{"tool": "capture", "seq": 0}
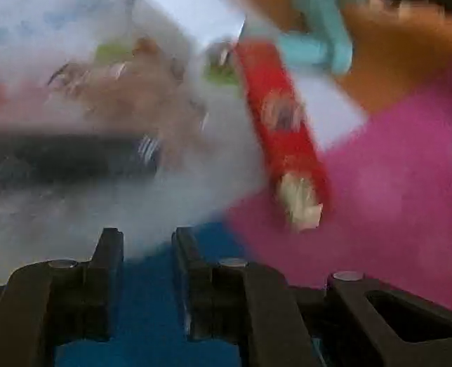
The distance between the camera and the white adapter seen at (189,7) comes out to 217mm.
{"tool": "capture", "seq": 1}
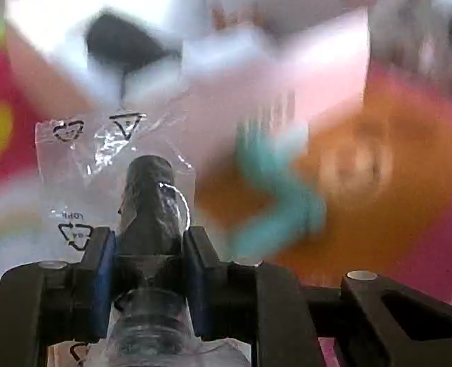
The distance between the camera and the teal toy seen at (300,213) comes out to 273mm.
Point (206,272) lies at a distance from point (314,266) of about 161mm.
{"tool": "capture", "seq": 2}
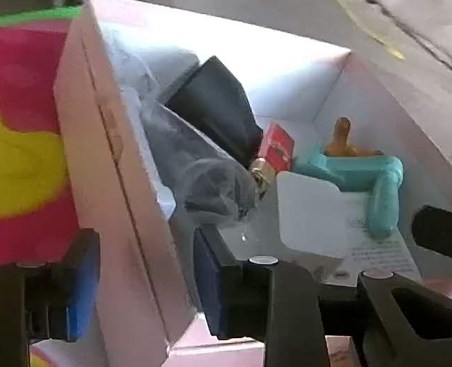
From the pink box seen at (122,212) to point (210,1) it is 621mm.
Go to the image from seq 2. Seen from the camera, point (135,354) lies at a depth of 165mm.
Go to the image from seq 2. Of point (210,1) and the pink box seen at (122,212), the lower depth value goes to the pink box seen at (122,212).
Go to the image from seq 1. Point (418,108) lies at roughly 367mm from the camera.
